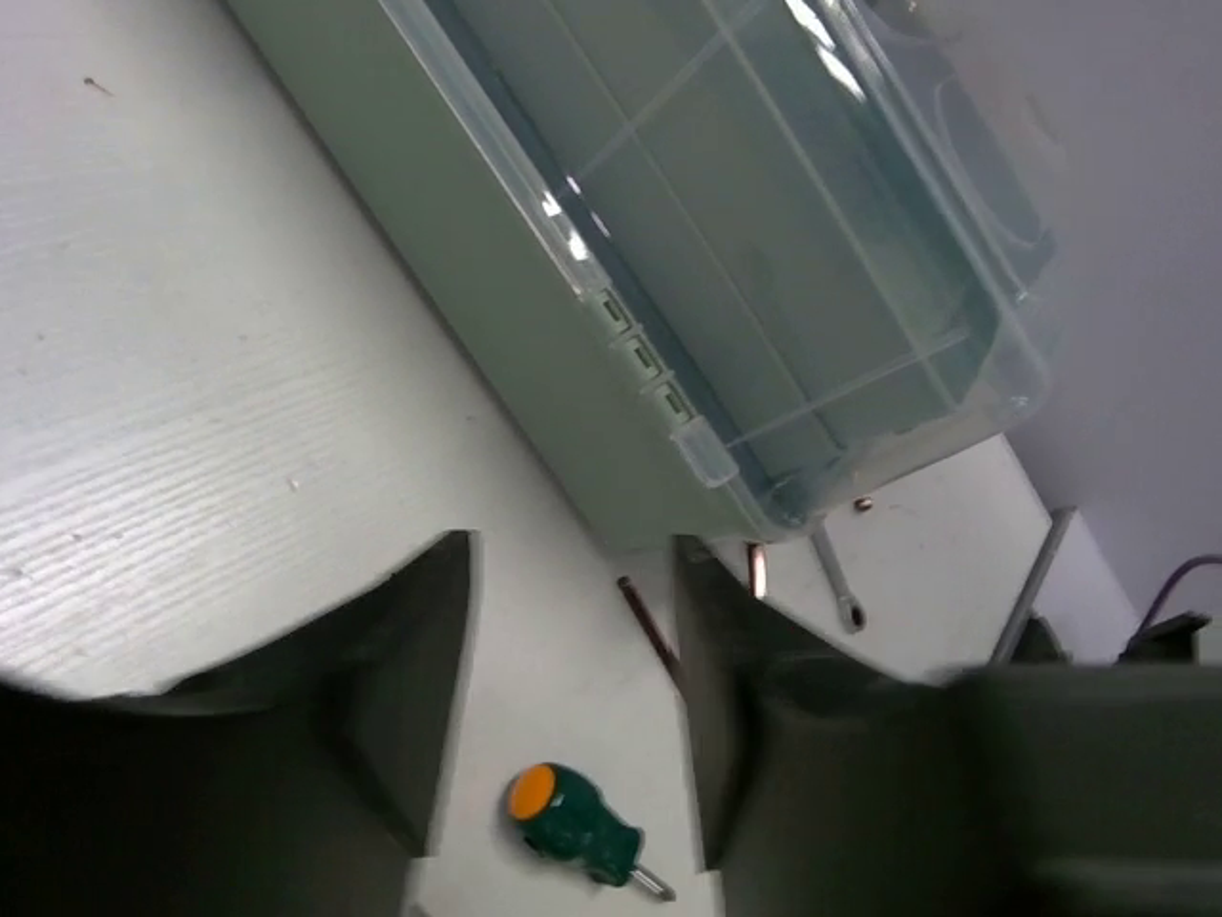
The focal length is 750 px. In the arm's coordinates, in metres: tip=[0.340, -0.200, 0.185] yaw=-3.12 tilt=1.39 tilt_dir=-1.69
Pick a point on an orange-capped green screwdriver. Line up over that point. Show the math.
Orange-capped green screwdriver: pixel (562, 816)
Going straight down, the gripper lands at: (306, 675)
Error right in the image ≈ 0.097 m
Error up in the image ≈ -0.045 m
Image right, in the arm's axes = (cos(yaw), sin(yaw)) = (cos(-3.12), sin(-3.12)) = (-1.000, -0.022)
Image up, in the arm's axes = (-sin(yaw), cos(yaw)) = (0.022, -1.000)
Move = error right × image right + error up × image up = 0.097 × (-1.000, -0.022) + (-0.045) × (0.022, -1.000) = (-0.098, 0.043) m
Goal = tip + move = (0.340, -0.200) + (-0.098, 0.043) = (0.242, -0.157) m
Distance to move = √((-0.098)² + 0.043²) = 0.107 m
Lined up before the move (within 0.02 m)? 0.107 ≥ 0.02, so no
